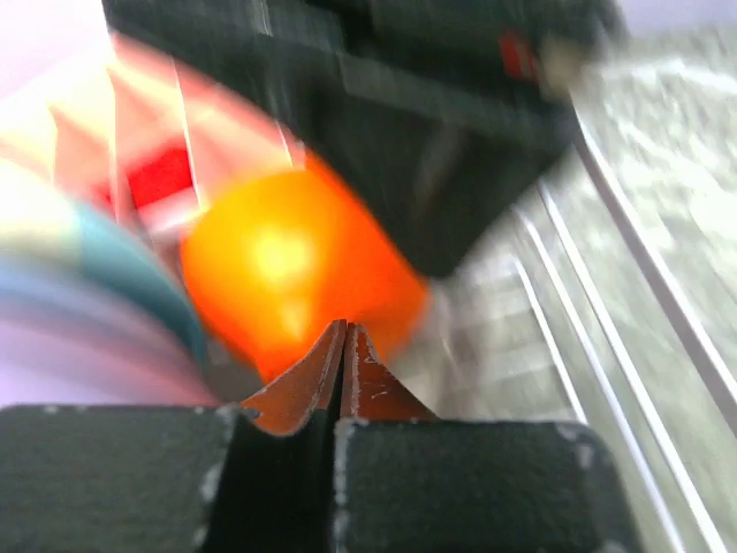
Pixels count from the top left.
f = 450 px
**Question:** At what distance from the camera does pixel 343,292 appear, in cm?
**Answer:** 15.3 centimetres

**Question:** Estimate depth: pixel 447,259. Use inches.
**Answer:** 5.6 inches

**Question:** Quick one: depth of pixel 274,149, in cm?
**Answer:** 33.2 centimetres

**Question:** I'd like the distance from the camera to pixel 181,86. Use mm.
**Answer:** 347 millimetres

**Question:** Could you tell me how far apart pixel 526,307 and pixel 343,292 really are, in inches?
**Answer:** 4.8 inches

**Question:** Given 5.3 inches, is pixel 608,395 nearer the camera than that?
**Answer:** No

